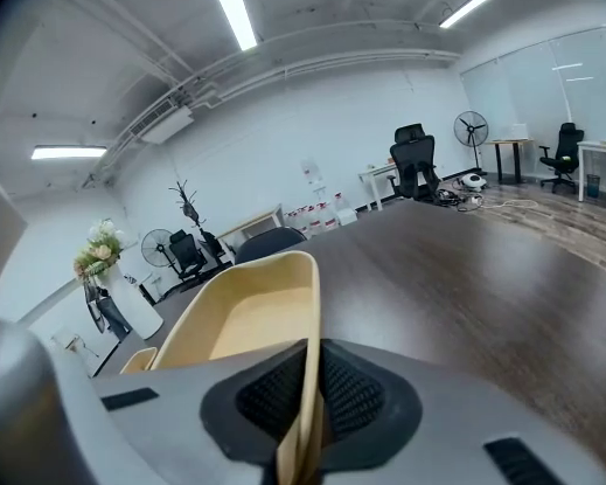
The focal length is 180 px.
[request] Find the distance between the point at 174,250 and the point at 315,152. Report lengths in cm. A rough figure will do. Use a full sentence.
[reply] A string stretched from the point at 174,250 to the point at 315,152 would measure 305 cm.
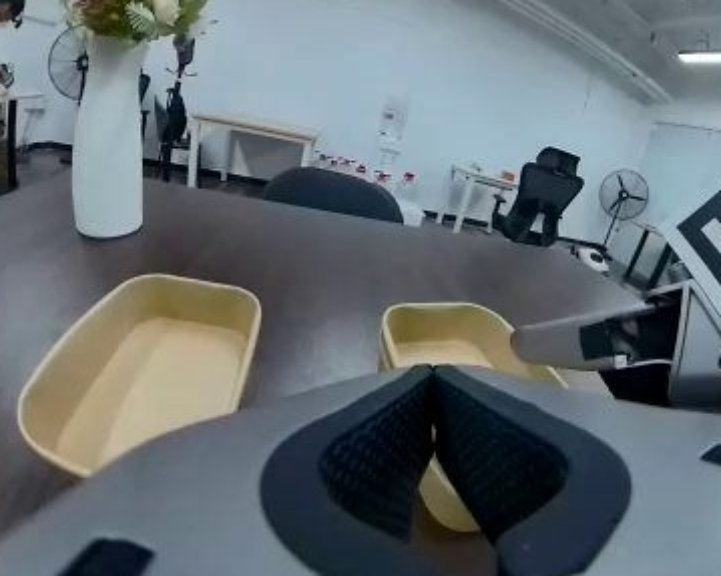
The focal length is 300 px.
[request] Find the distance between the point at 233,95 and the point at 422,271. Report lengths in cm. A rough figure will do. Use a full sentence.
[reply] A string stretched from the point at 233,95 to the point at 422,271 would measure 314 cm.
